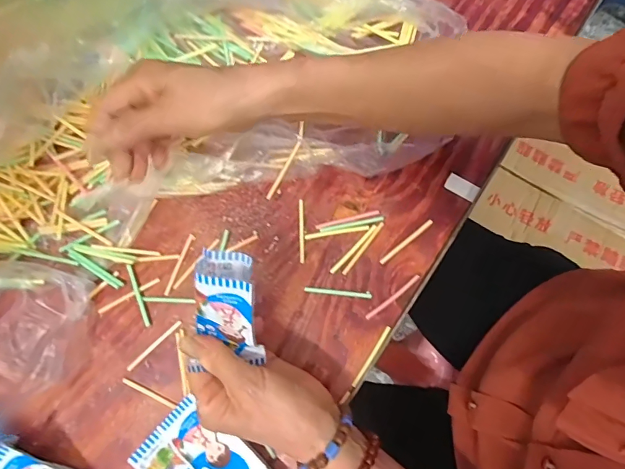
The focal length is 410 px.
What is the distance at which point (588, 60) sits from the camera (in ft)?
0.84

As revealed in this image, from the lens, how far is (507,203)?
76.8 centimetres

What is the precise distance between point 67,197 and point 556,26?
0.53m

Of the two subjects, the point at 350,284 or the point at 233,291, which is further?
the point at 350,284

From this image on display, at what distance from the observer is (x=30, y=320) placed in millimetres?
358

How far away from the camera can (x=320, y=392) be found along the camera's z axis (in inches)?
12.38

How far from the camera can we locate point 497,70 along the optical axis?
0.28m

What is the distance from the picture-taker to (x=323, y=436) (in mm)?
276

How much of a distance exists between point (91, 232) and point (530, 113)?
388 millimetres

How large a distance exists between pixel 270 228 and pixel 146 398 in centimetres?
18.9

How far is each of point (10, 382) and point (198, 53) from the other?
35.1 cm

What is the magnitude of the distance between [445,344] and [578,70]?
37.2 centimetres

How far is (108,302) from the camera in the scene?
382mm

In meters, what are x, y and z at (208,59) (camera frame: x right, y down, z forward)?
(-0.109, -0.183, 0.430)

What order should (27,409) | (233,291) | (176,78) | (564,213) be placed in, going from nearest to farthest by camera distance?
1. (233,291)
2. (176,78)
3. (27,409)
4. (564,213)

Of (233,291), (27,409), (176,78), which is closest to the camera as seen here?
(233,291)

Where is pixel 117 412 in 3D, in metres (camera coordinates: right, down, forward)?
(-0.172, 0.158, 0.363)

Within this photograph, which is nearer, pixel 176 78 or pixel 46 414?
pixel 176 78

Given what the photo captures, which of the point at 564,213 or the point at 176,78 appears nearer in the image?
the point at 176,78

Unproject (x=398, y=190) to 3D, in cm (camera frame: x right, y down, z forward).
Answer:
(8.4, -4.3, 40.2)

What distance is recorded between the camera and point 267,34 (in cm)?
43.2

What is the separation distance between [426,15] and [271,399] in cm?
35.1

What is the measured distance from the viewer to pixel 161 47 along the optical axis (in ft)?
1.41
